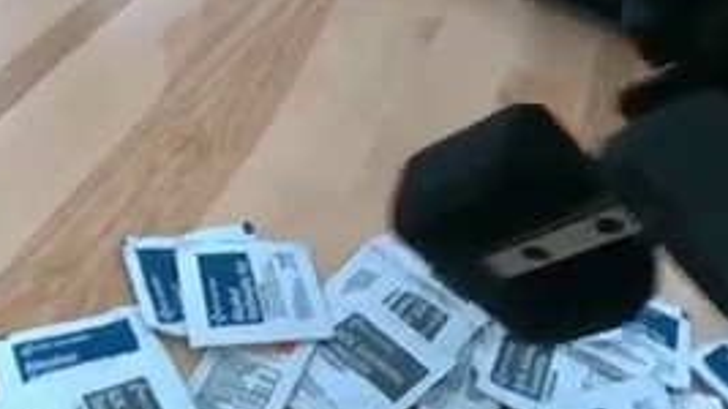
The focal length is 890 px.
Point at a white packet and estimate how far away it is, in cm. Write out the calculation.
Pixel: (249, 284)
Edge pixels: (181, 296), (320, 287)
Size in the image = sqrt((320 - 181)^2 + (296 - 287)^2) = 139 px
True size: about 4.9 cm
Depth = focal length * true size / size in the image = 890 * 4.9 / 139 = 31.4 cm
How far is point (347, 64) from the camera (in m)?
0.43
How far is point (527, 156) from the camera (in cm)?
18.0
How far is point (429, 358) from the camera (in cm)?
31.8
